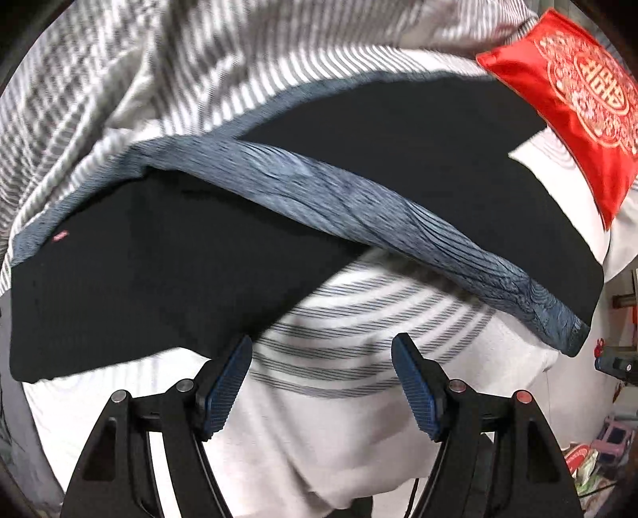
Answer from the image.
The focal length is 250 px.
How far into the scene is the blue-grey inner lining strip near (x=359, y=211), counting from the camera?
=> Roughly 13.0 cm
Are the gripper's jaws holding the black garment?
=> No
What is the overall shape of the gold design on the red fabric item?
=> Round
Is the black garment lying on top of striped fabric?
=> Yes
